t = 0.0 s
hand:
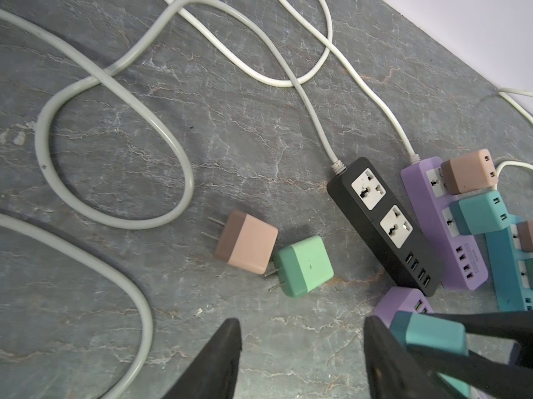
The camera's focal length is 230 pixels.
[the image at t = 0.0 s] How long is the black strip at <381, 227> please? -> 0.158m
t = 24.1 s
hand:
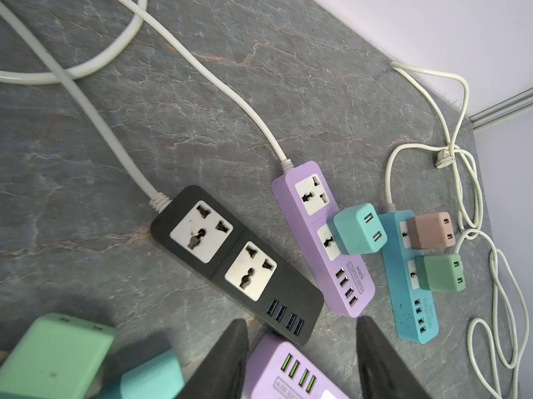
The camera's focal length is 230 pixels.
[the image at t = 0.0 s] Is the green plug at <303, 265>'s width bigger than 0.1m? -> No
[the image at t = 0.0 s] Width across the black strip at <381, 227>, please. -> 0.057m
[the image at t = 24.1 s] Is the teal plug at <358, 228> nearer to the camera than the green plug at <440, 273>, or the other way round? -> The teal plug
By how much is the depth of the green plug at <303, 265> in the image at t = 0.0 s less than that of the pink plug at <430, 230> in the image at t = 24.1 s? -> 0.084m
